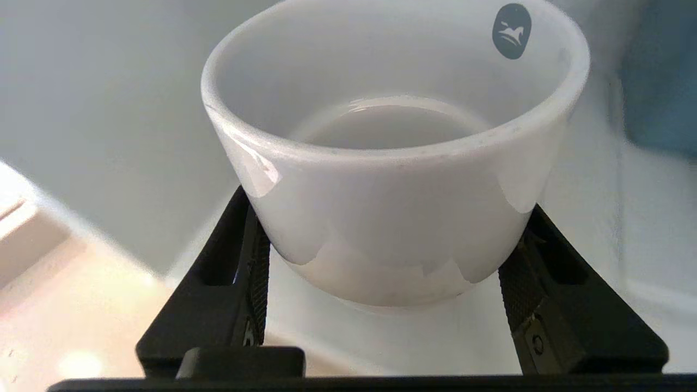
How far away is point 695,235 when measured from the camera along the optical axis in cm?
14.5

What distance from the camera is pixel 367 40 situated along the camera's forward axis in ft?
0.377

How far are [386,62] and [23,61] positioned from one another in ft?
0.399

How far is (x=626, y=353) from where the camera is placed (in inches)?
2.45

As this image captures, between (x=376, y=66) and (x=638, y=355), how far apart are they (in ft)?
0.339

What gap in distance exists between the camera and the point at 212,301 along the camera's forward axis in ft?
0.240

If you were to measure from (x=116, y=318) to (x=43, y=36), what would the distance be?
175 mm

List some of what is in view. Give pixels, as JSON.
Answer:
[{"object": "cup", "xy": [392, 164]}]

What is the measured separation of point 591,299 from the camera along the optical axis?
7.3cm

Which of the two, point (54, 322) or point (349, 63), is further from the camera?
point (54, 322)

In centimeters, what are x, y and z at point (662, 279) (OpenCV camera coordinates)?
(12.7, 3.4, 13.9)

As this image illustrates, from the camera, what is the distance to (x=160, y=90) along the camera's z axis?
0.539ft

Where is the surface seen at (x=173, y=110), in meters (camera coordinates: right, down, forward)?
(-0.088, -0.042, 0.174)

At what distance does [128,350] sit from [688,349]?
0.892 feet

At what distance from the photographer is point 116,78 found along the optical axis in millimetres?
145

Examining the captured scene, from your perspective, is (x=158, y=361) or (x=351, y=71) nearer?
(x=158, y=361)

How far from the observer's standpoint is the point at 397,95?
12.7 cm

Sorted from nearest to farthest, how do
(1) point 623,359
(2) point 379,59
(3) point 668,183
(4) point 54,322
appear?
(1) point 623,359 < (2) point 379,59 < (3) point 668,183 < (4) point 54,322
